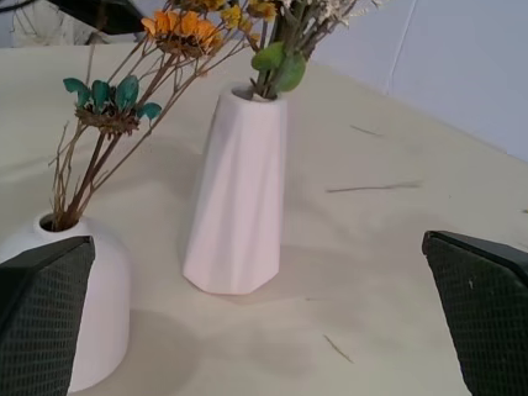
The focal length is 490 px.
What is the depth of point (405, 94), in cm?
82.7
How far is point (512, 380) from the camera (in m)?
0.073
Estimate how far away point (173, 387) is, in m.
0.291
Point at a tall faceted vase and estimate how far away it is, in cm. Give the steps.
Location: (237, 196)
Opposite edges: (225, 294), (262, 97)
Size in pixels = √((262 − 225)² + (294 − 97)²) = 200 px
True size ≈ 14.4 cm
Depth = focal length × true size ÷ size in pixels = 490 × 14.4 ÷ 200 = 35.3 cm
